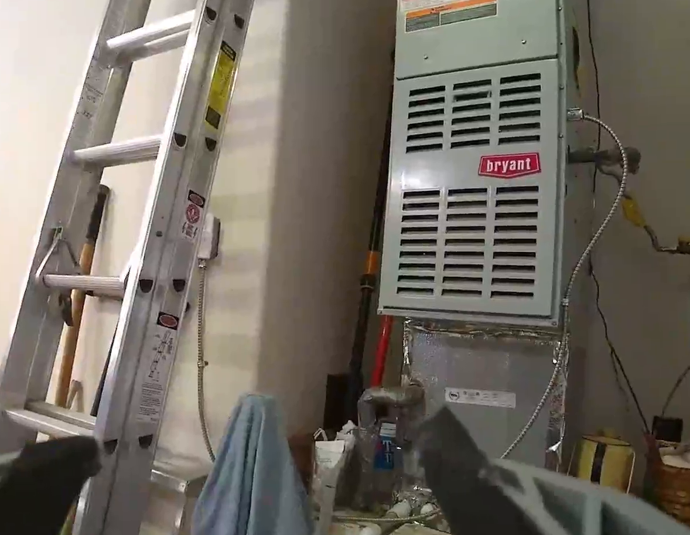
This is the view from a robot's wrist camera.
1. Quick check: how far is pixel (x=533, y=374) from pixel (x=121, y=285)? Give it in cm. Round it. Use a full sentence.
The distance of pixel (x=533, y=374) from pixel (x=121, y=285) is about 88 centimeters.
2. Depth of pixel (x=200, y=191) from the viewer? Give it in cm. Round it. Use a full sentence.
In camera coordinates, pixel (x=200, y=191) has a depth of 115 centimeters.
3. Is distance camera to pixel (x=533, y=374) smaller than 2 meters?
Yes.
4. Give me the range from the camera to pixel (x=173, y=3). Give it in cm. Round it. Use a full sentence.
From where the picture was taken, pixel (x=173, y=3) is about 152 centimeters away.
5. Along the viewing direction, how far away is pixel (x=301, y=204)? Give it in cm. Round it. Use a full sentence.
Along the camera's viewing axis, pixel (x=301, y=204) is 147 centimeters out.
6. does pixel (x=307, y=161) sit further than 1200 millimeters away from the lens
Yes.
